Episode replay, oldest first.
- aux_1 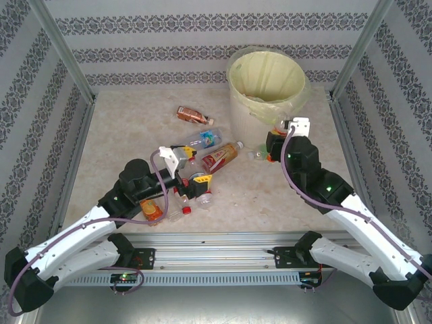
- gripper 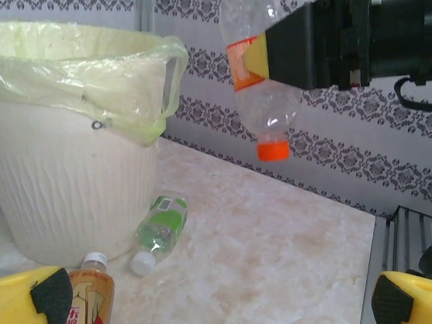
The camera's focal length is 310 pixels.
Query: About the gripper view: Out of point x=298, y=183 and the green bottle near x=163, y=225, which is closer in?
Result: the green bottle near x=163, y=225
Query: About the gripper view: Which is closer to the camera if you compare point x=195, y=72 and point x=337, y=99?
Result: point x=337, y=99
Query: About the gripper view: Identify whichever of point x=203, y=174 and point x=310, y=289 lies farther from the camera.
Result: point x=203, y=174
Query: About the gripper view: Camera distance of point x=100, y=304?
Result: about 33.5 centimeters
